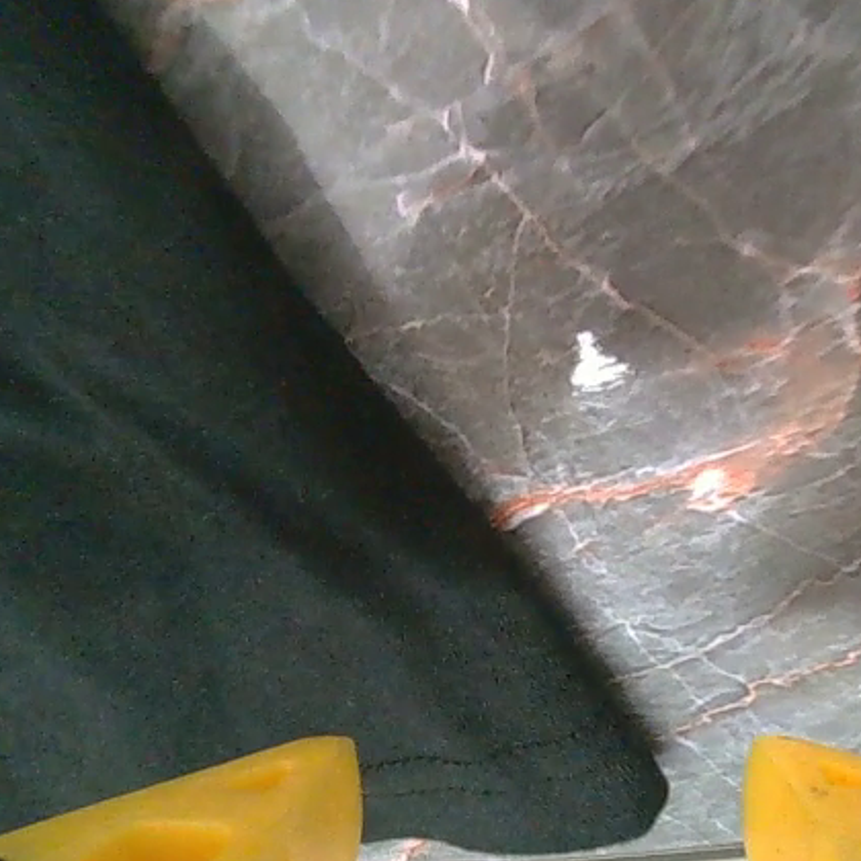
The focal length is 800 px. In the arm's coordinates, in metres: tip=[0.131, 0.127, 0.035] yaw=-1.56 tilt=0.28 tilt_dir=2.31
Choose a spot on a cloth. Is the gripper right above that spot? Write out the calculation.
Cloth: pixel (177, 550)
Going straight down, the gripper lands at: (587, 615)
Gap right in the image: about -0.057 m
Gap up in the image: about 0.009 m
Image right, in the arm's axes = (cos(yaw), sin(yaw)) = (cos(-1.56), sin(-1.56)) = (0.011, -1.000)
Image up, in the arm's axes = (-sin(yaw), cos(yaw)) = (1.000, 0.011)
Move = gap right * image right + gap up * image up = -0.057 * (0.011, -1.000) + 0.009 * (1.000, 0.011) = (0.008, 0.057) m
New position = tip + move = (0.131, 0.127) + (0.008, 0.057) = (0.139, 0.184) m
Length of the move = sqrt(0.008^2 + 0.057^2) = 0.058 m
Lined up (within 0.02 m)? 0.058 >= 0.02, so no
